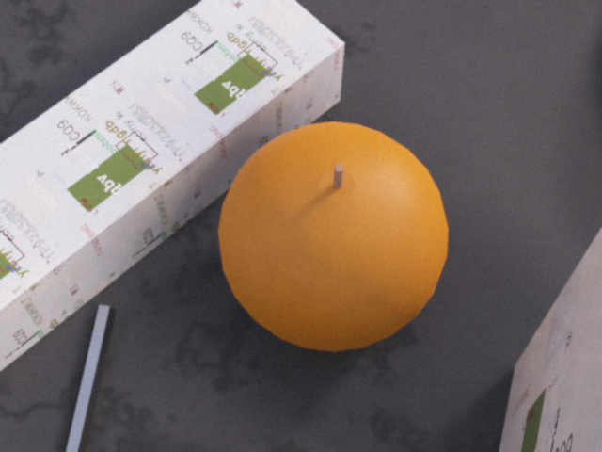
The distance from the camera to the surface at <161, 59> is 0.337 m.
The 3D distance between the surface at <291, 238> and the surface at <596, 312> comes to 0.093 m.
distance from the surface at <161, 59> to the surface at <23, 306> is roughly 0.094 m
